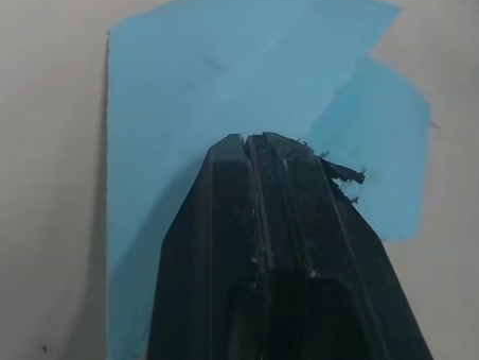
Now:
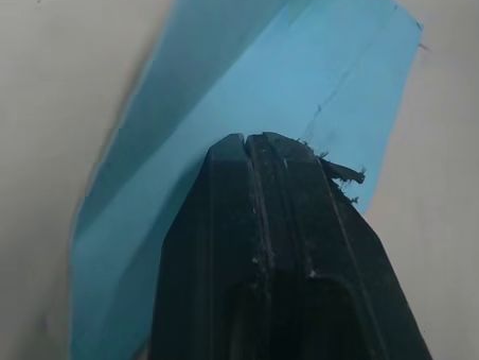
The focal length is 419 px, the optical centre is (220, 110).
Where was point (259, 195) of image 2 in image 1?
on the gripper
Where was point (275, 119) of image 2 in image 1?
hidden
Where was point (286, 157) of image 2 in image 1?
on the gripper
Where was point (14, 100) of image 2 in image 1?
[46, 141]
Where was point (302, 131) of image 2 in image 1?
hidden
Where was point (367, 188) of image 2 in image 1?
hidden
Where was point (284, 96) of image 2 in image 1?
hidden
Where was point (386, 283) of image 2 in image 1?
on the gripper
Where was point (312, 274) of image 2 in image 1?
on the gripper
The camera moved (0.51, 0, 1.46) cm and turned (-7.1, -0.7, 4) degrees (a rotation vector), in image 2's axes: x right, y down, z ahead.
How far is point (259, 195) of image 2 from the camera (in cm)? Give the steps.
In image 1: it moves with the camera, so can't triangulate
Estimated depth: about 6.5 cm
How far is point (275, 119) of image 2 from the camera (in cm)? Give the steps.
In image 1: hidden, so can't triangulate
Estimated depth: about 11.1 cm
